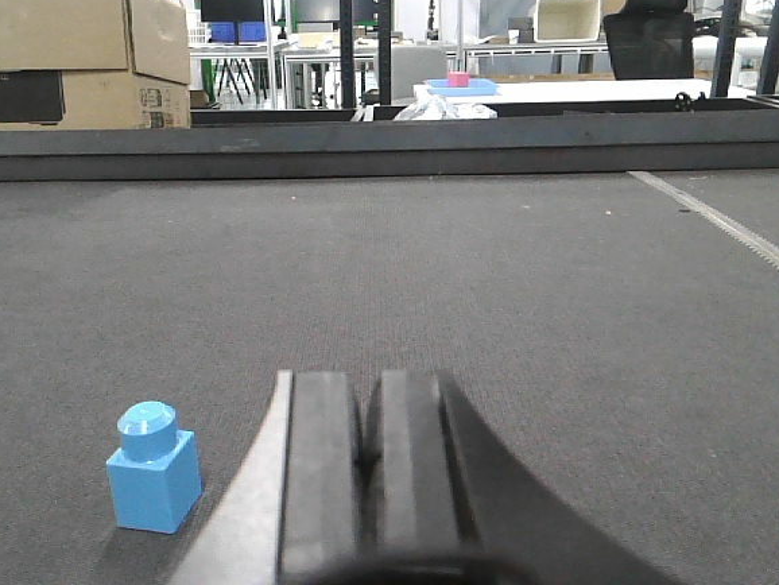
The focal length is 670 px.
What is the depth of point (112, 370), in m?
0.485
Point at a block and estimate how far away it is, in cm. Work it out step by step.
Position in the image: (154, 471)
Edges: (145, 402), (161, 533)
Span in the image = sqrt((161 - 145)^2 + (533 - 402)^2) = 132 px
Actual span: about 6.3 cm
Depth = focal length * actual span / span in the image = 670 * 6.3 / 132 = 32.0 cm
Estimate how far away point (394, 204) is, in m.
0.862
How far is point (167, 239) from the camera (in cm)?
77.3
